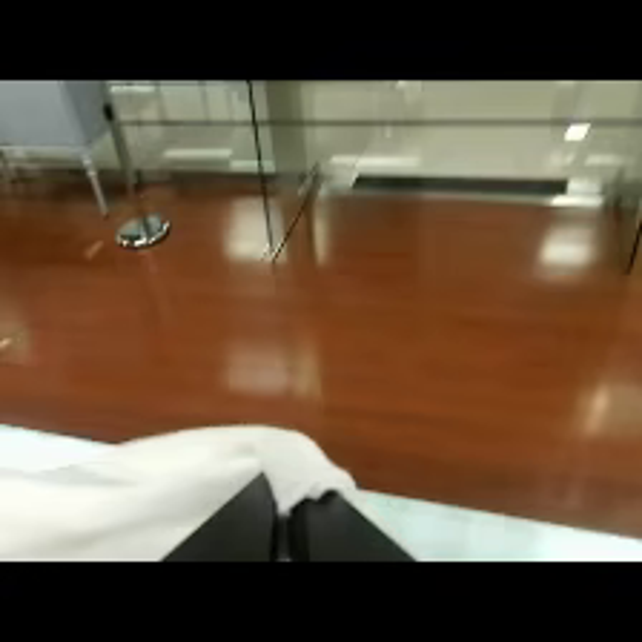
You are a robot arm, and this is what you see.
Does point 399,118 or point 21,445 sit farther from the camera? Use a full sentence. Between point 21,445 and point 399,118, the one that lies farther from the camera is point 399,118.
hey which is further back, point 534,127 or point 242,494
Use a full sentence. In this photo, of point 534,127 and point 242,494, the more distant one is point 534,127.
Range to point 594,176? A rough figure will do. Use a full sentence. From where the picture was taken, point 594,176 is about 7 ft away.
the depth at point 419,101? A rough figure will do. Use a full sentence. From the lens, point 419,101 is about 7 ft away.
